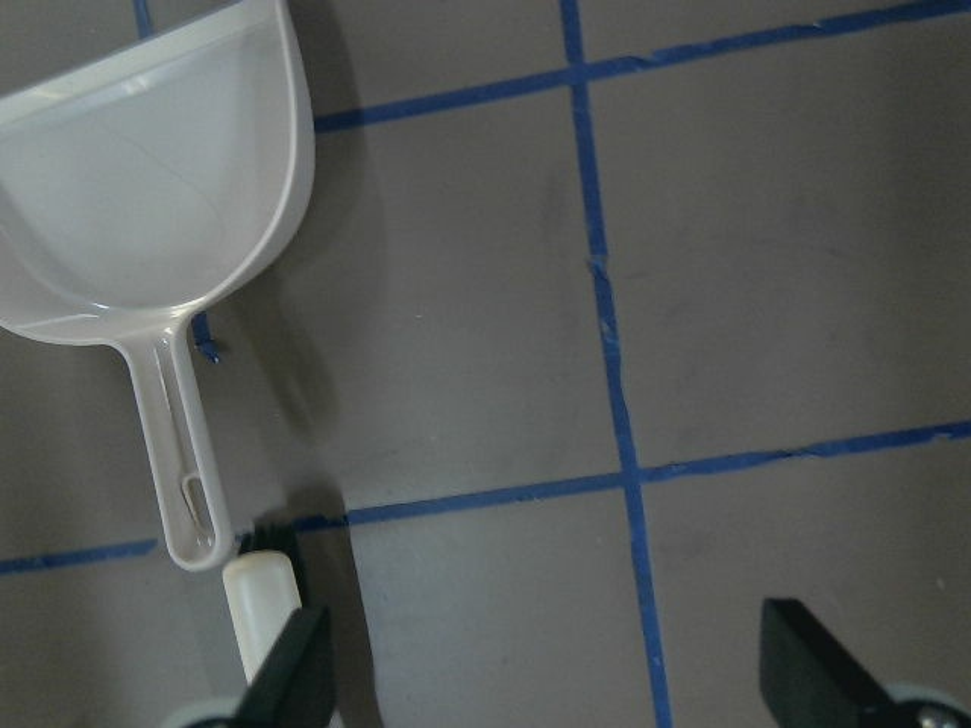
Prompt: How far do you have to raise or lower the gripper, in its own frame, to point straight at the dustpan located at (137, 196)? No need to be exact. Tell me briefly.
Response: Move the gripper 14 centimeters up.

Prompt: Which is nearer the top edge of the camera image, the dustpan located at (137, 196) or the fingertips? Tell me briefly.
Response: The dustpan located at (137, 196) is closer to the top edge than the fingertips.

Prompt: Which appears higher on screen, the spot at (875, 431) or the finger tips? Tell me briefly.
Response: In the shot, the spot at (875, 431) appears higher than the finger tips.

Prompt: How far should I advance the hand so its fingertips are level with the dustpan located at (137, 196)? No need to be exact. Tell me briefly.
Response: Around 29 centimeters to go.

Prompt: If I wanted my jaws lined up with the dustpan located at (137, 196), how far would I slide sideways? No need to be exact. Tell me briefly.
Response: Just about 23 centimeters to the left.

